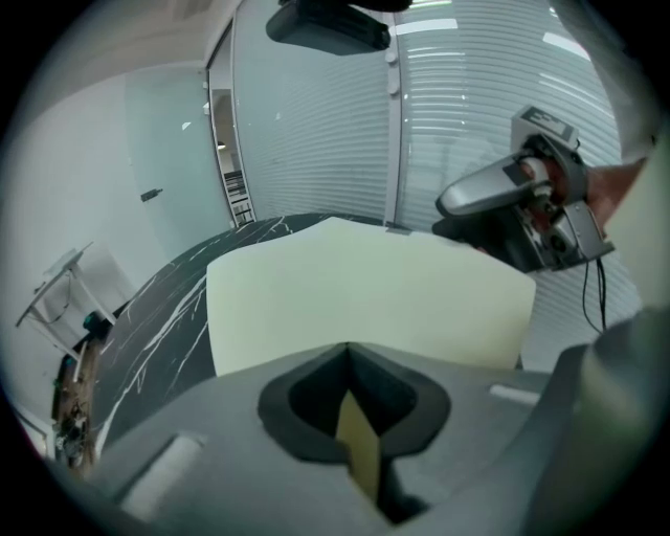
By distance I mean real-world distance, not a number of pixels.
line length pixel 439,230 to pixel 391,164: 34.3 centimetres
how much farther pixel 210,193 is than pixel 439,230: 123.6 centimetres
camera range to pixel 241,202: 193.6 centimetres
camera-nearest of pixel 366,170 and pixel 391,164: pixel 391,164
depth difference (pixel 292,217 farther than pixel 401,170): 16.5 centimetres
